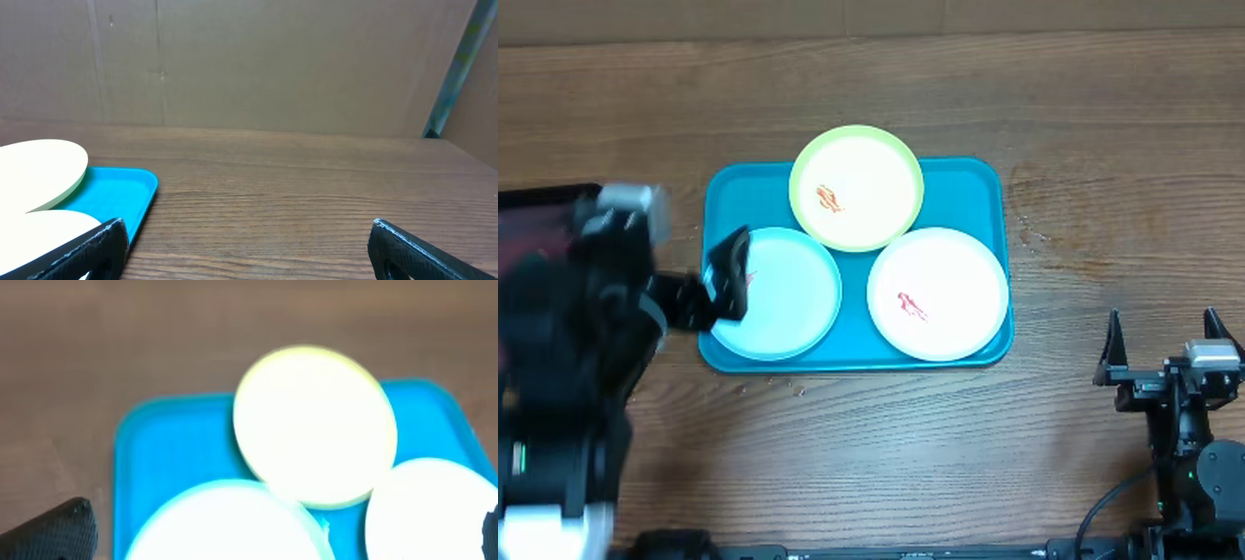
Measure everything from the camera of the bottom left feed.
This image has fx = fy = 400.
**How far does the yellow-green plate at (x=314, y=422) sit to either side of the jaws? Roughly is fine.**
Estimate: 3 cm right.

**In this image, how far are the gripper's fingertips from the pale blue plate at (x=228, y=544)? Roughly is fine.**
31 cm from the fingertips.

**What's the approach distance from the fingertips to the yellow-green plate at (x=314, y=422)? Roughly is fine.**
I'd say 33 cm.

